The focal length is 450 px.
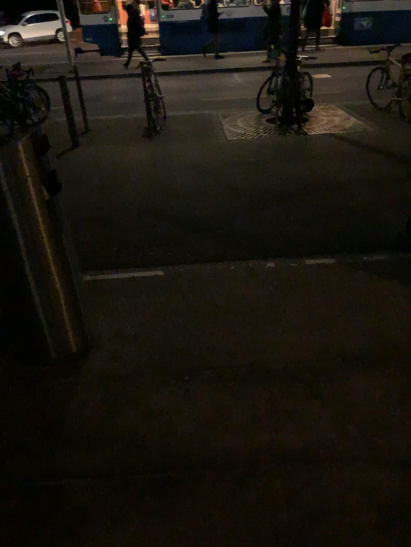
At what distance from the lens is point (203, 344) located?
2182mm

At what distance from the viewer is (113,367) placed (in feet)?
6.82

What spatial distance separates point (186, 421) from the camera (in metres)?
1.78

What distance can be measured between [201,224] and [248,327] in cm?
169

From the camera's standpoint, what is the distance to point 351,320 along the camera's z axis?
2273 mm

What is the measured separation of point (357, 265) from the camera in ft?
9.08

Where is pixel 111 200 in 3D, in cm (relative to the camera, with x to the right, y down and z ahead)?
(-91, -65, 439)

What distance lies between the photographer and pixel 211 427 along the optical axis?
1748 millimetres

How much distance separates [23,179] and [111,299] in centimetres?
103

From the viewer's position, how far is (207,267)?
9.29ft

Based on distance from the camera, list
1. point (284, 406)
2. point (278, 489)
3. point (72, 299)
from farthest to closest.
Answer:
point (72, 299)
point (284, 406)
point (278, 489)

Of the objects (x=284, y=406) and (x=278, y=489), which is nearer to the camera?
(x=278, y=489)

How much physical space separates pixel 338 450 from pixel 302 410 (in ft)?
0.70

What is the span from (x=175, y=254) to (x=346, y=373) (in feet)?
5.65

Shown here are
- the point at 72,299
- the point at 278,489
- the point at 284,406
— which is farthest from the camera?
the point at 72,299

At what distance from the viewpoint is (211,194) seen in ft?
14.5

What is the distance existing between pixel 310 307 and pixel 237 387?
2.28 ft

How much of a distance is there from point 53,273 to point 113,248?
1.61 metres

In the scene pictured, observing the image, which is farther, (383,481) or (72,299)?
(72,299)

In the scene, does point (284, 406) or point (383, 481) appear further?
point (284, 406)

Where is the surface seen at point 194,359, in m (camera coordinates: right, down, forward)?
(-0.05, 0.42, 2.09)

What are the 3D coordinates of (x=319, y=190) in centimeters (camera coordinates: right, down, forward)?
(111, -75, 439)

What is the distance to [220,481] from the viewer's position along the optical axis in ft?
5.09
